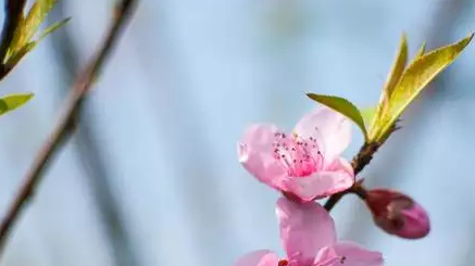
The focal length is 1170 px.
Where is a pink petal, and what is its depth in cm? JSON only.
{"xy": [322, 181], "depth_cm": 23.6}
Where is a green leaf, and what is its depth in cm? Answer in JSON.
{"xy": [422, 76], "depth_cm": 24.1}
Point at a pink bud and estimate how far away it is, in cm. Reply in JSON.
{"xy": [398, 214], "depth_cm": 25.4}
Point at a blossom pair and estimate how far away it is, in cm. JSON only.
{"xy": [309, 249], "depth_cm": 25.0}
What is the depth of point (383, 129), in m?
0.242
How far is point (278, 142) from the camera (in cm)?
27.1
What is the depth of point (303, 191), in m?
0.239
